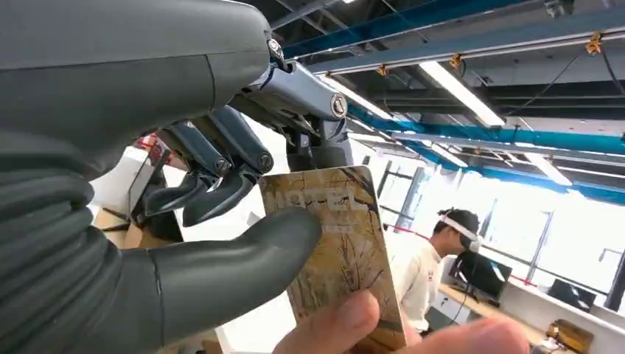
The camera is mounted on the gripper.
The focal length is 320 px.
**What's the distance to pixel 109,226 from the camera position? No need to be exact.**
roughly 111 centimeters

